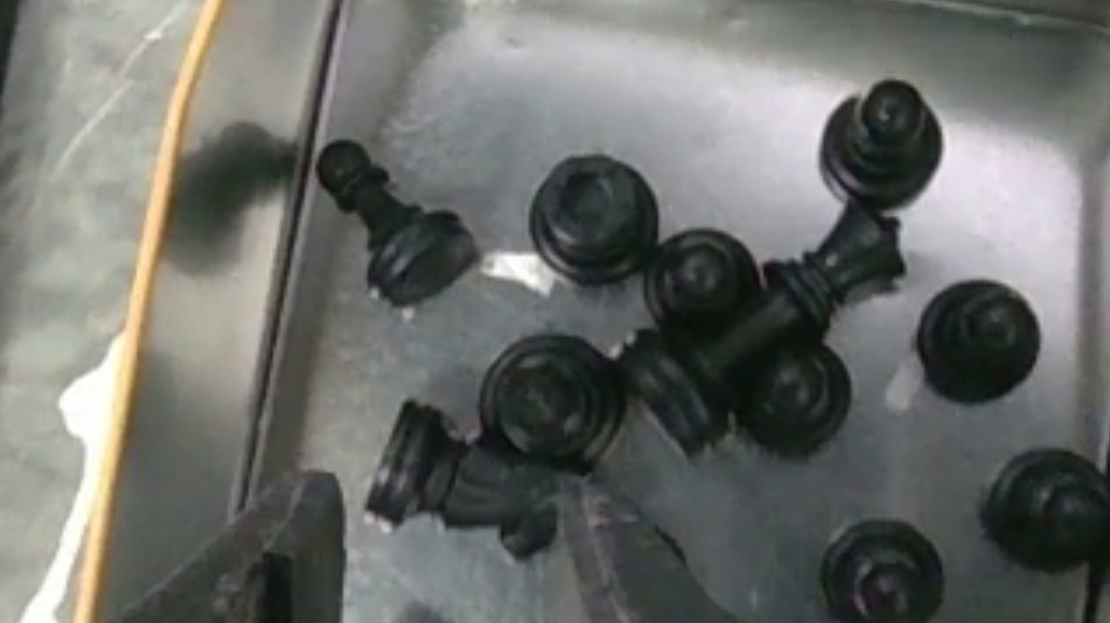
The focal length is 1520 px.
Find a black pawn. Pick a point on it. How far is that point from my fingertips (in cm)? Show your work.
Where the fingertips would meet: pixel (444, 516), depth ≈ 14.9 cm
Black pawn: pixel (418, 236), depth ≈ 19.9 cm
Forward = object depth - fingertip depth = 19.9 - 14.9 = 5.0 cm
Right of the fingertips ≈ -0.5 cm
Down from the fingertips ≈ -3.0 cm
Total distance = √(forward² + right² + down²) = √(5.0² + (-0.5)² + (-3.0)²) = 5.9 cm
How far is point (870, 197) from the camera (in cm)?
20.2
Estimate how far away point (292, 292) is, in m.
0.215
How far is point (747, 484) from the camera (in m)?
0.206
